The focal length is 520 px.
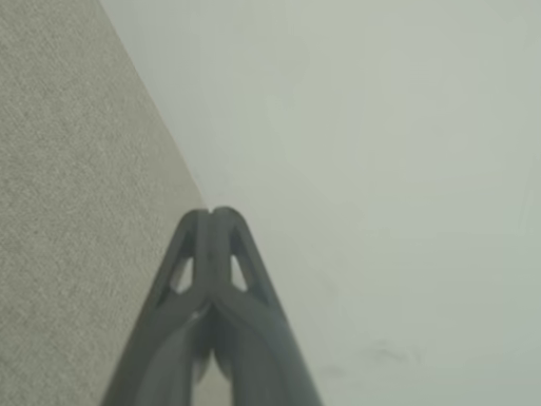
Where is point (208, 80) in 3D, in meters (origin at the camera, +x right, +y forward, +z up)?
(-0.076, 0.621, 0.149)

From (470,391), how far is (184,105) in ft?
2.382

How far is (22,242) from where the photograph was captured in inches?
8.64

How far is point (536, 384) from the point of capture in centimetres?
94.1

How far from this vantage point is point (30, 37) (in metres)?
0.266

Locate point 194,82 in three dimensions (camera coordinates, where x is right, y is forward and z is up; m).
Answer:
(-0.093, 0.623, 0.148)

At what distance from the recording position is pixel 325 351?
2.987 ft

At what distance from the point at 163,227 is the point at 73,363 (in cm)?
14.1

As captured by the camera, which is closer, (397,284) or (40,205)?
(40,205)

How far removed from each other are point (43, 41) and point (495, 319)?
2.609 ft

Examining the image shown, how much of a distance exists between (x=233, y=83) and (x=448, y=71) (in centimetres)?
25.1

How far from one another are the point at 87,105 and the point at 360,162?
1.457 feet

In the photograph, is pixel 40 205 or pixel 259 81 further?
pixel 259 81

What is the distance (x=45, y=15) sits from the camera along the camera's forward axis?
291mm

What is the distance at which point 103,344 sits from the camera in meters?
0.258

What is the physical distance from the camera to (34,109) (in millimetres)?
252

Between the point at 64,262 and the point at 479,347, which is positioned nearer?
the point at 64,262

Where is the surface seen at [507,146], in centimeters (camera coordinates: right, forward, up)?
(29.5, 67.2, 7.3)

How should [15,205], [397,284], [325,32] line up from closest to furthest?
[15,205], [325,32], [397,284]

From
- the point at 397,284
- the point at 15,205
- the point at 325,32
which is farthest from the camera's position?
the point at 397,284

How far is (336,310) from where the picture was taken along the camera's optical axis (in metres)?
0.850

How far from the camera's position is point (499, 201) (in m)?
0.721

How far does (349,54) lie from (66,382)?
0.487 meters
